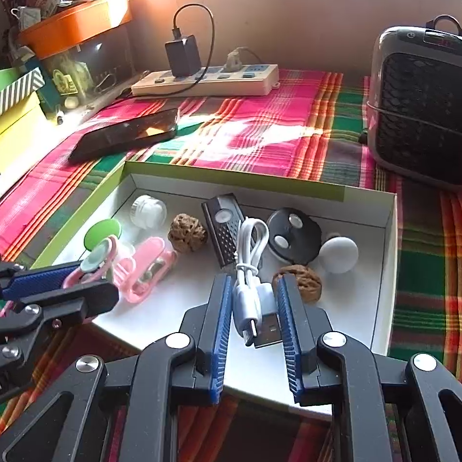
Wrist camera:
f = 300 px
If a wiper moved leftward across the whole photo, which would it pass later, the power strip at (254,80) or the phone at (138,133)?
The phone
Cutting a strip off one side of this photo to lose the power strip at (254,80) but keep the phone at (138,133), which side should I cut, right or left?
Right
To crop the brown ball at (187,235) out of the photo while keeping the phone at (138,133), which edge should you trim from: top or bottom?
Bottom
